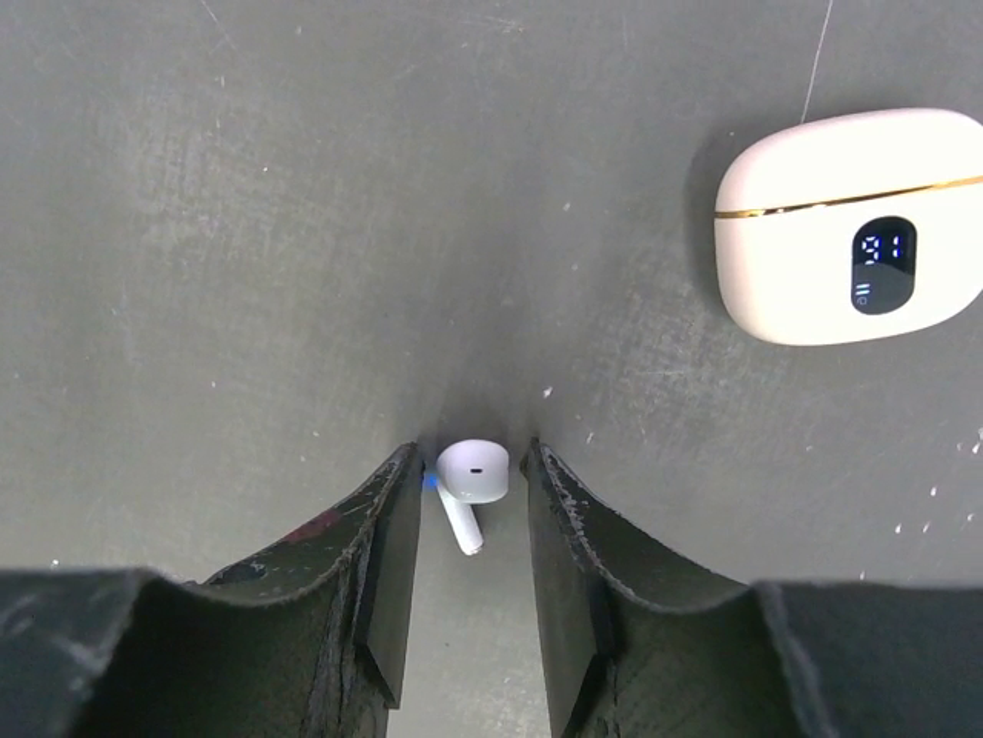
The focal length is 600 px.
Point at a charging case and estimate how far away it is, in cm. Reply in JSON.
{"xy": [848, 229], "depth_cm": 11.3}
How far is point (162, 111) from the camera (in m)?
0.132
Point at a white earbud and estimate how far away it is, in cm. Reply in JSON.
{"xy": [472, 468], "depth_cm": 14.3}
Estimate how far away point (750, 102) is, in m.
0.129
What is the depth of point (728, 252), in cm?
12.3
